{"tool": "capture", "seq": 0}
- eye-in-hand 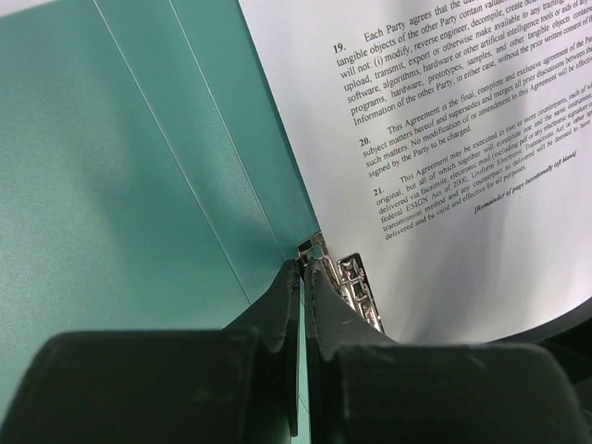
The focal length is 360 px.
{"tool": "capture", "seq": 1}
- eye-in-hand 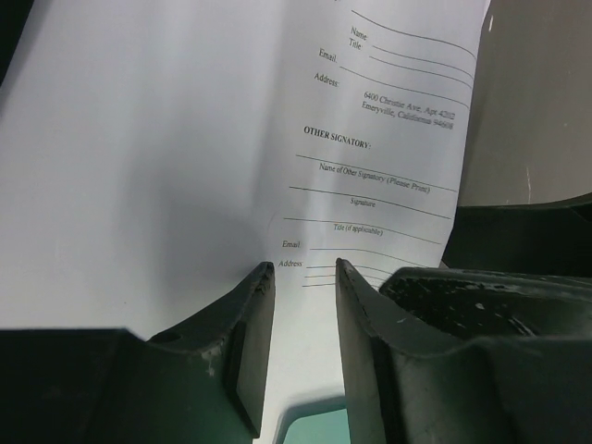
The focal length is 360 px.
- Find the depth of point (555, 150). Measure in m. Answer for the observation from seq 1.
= 0.285
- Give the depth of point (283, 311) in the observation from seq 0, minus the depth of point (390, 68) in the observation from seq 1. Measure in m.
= -0.073
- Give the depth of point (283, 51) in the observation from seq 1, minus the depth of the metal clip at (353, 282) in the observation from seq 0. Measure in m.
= -0.026
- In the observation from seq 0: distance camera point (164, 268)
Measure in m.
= 0.137
